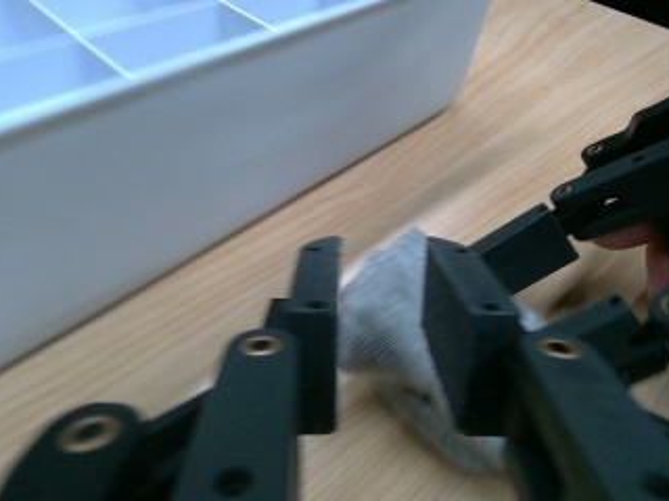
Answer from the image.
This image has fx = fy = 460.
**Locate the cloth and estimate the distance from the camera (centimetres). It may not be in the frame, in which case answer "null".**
(377, 314), 11.0 cm

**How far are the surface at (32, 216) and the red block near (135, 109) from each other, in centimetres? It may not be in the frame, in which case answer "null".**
null

